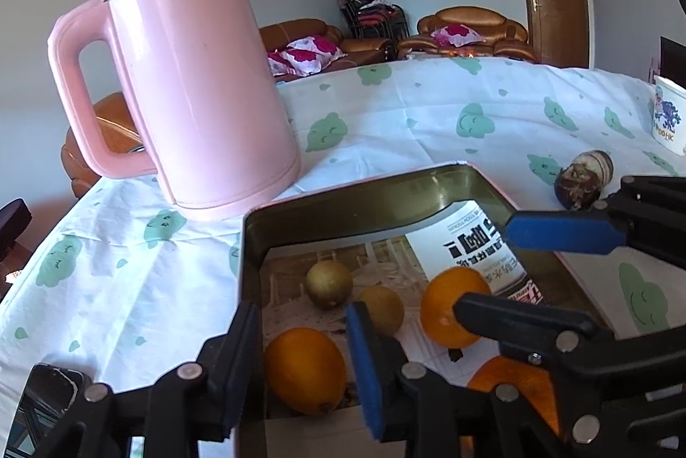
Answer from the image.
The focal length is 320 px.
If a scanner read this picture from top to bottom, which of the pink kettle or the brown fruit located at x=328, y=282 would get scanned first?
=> The pink kettle.
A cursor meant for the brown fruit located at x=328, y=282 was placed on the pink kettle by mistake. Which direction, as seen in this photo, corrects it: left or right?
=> Right.
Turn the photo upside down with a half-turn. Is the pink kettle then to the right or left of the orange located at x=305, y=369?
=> Right.
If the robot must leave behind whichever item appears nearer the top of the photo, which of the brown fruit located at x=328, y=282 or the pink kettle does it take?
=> The brown fruit.
